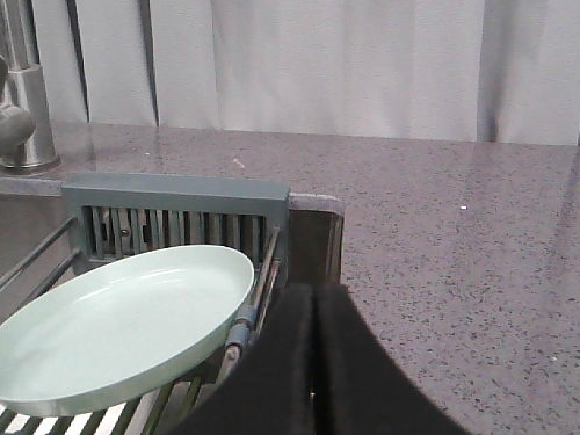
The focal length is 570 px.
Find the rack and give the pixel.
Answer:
(172,202)

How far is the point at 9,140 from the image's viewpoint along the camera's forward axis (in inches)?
19.29

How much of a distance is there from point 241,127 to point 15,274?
1.010 ft

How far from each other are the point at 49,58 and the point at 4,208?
0.22 m

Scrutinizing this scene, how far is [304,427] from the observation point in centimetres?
7.2

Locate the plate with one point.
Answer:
(121, 323)

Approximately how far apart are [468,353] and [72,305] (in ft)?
0.98

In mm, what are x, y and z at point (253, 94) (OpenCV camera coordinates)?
(-42, -139, 647)

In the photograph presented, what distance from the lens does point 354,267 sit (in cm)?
38.1

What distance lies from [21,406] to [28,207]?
0.24 m

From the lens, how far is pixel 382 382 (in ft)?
0.27

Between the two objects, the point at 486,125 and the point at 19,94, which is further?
the point at 486,125

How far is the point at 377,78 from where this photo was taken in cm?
62.1

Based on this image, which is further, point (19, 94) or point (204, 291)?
point (19, 94)

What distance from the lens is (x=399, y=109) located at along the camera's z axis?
2.067 feet

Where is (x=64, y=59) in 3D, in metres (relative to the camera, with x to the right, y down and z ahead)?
(-0.255, -0.179, 0.663)

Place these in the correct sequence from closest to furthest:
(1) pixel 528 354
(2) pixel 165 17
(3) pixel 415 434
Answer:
(3) pixel 415 434 → (1) pixel 528 354 → (2) pixel 165 17

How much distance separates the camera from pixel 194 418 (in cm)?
7.3

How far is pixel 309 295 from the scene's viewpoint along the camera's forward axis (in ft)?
0.36
